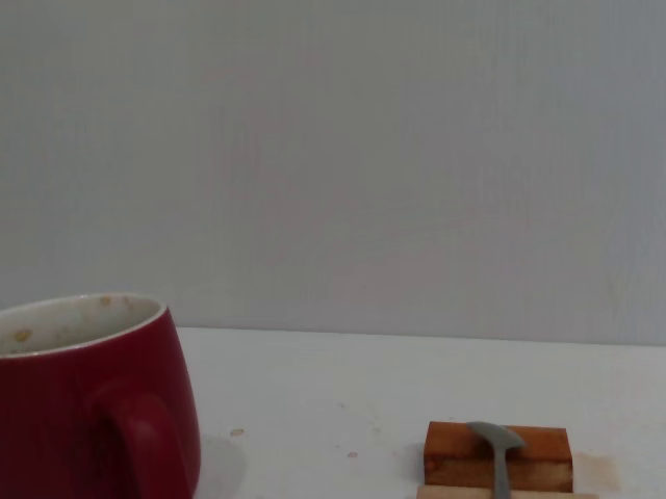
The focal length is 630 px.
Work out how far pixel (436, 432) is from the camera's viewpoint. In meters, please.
0.279 m
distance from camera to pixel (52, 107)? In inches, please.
18.7 in
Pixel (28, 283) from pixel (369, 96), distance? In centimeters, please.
32.5 cm
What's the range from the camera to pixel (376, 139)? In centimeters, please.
43.0 cm
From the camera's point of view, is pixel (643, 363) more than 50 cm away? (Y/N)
N
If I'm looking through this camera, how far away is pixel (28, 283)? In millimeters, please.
527 mm
